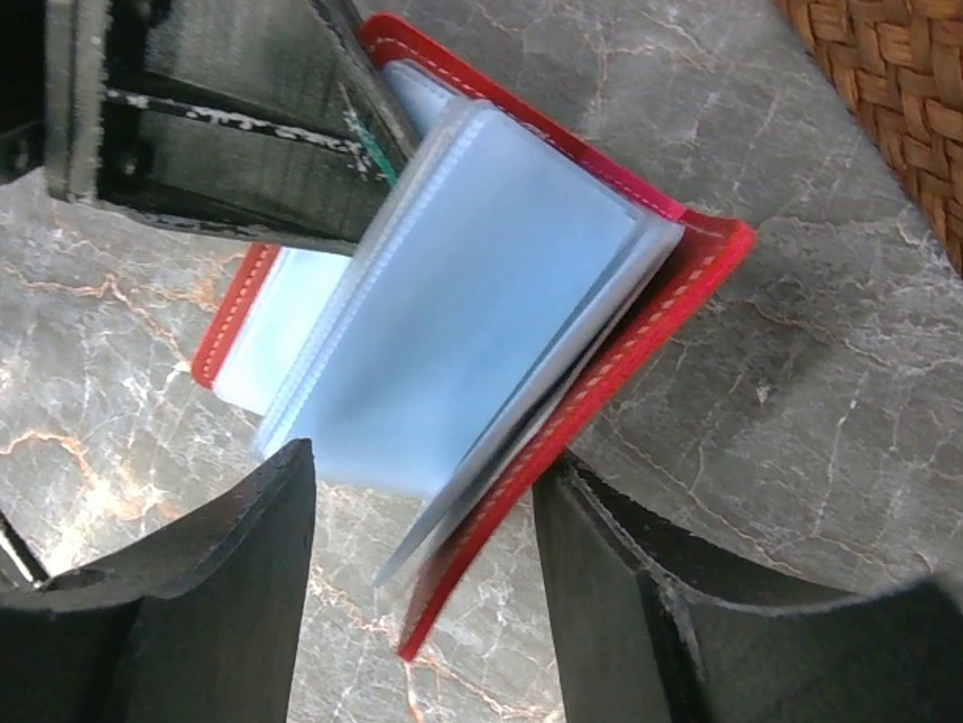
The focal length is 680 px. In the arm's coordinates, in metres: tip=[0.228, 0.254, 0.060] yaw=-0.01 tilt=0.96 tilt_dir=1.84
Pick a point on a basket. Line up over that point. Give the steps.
Basket: at (960, 74)
Where the gripper would land: (424, 451)
Gap right in the picture ~ 0.100 m
Gap up in the picture ~ 0.068 m
Picture right, in the arm's axes = (cos(yaw), sin(yaw)) = (cos(-0.01), sin(-0.01)) = (1.000, -0.010)
Picture up, in the arm's axes = (-sin(yaw), cos(yaw)) = (0.010, 1.000)
Move = gap right * picture right + gap up * picture up = 0.100 * (1.000, -0.010) + 0.068 * (0.010, 1.000) = (0.101, 0.067) m
Goal = tip + move = (0.228, 0.254) + (0.101, 0.067) = (0.329, 0.321) m
Length of the move = sqrt(0.101**2 + 0.067**2) = 0.121 m
Already lined up (within 0.02 m)? 0.121 >= 0.02, so no
